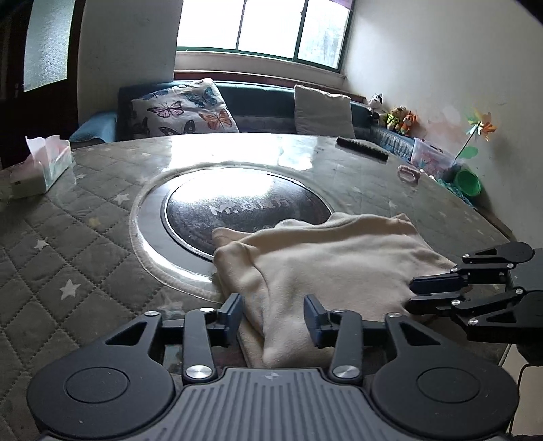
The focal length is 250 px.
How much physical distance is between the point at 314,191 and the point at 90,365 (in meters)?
0.40

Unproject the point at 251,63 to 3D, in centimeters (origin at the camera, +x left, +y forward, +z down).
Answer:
(22.4, 219.1, -184.4)

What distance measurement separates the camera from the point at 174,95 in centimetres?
136.3

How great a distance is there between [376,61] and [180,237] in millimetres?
3038

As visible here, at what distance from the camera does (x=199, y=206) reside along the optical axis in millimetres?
324

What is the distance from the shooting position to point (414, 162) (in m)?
1.85

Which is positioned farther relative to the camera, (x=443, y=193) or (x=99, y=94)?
(x=99, y=94)

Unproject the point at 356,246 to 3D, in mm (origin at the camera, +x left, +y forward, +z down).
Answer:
(-94, 272, 9)

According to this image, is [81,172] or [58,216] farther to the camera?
[81,172]

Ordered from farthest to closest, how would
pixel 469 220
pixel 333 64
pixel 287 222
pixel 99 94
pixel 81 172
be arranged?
pixel 333 64, pixel 99 94, pixel 469 220, pixel 81 172, pixel 287 222

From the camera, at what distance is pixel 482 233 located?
42.8 centimetres

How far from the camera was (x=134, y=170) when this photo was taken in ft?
1.24

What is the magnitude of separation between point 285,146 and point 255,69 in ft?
7.58

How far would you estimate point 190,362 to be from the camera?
0.07 metres

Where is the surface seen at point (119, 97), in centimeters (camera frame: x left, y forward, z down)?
(108.3, 133.9, -99.9)

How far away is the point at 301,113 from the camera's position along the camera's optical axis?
1929 millimetres

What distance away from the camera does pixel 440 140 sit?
179.0 centimetres

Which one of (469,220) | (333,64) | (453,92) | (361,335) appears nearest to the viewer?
(361,335)

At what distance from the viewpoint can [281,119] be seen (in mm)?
1953

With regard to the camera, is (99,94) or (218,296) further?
(99,94)

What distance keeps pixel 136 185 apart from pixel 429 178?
2.490 ft

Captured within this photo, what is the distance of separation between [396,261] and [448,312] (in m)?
0.10

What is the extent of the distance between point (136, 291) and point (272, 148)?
451 mm
